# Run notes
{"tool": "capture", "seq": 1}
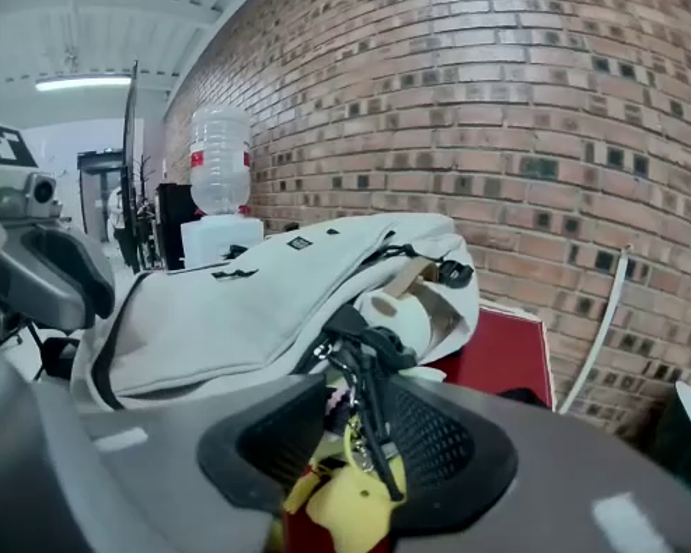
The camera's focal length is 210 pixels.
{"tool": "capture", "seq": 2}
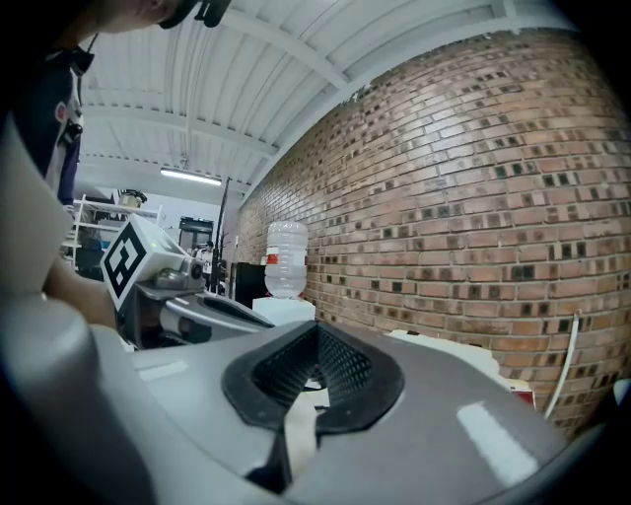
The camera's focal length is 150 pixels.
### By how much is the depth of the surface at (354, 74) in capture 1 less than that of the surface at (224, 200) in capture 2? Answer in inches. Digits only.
18.3

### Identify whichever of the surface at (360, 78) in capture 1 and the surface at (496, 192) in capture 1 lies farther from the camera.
surface at (360, 78) in capture 1

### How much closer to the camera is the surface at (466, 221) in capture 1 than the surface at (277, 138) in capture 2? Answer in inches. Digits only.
55.5

